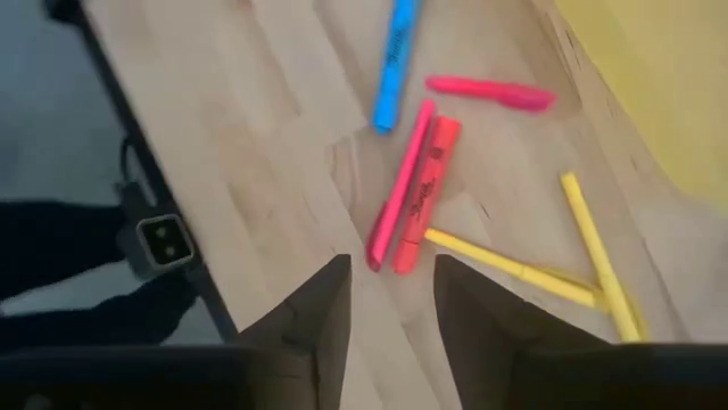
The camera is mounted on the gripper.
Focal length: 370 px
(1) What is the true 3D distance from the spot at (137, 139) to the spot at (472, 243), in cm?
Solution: About 31.6 centimeters
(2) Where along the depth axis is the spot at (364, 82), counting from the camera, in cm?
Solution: About 28.5 centimeters
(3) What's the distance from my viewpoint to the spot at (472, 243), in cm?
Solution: About 27.8 centimeters
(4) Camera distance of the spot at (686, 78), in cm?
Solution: About 23.2 centimeters
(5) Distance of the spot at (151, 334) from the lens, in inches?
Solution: About 13.7 inches
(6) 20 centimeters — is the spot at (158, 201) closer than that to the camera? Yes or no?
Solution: No
